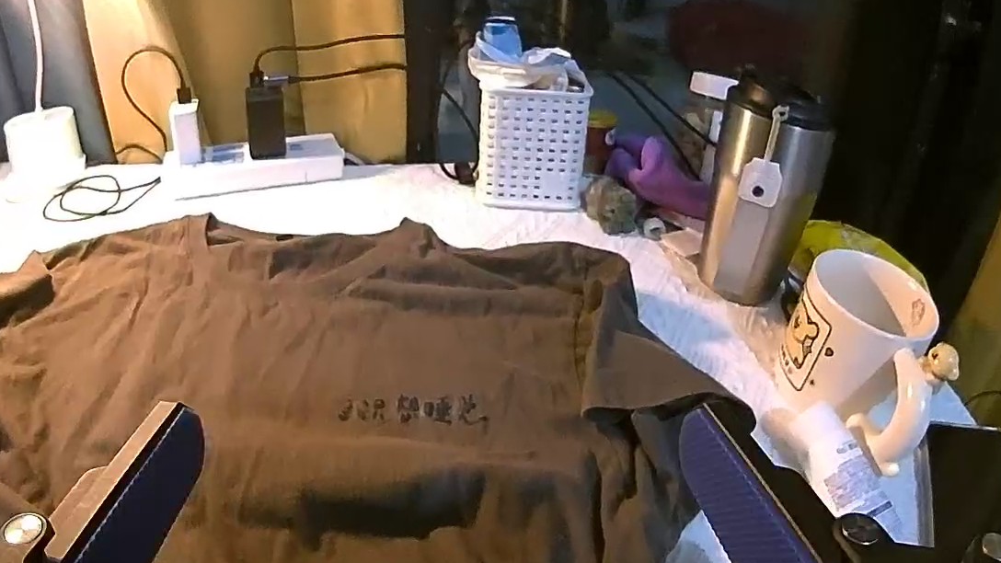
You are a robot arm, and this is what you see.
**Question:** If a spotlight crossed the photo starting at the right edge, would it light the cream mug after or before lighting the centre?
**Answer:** before

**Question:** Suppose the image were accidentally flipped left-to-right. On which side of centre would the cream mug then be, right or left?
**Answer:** left

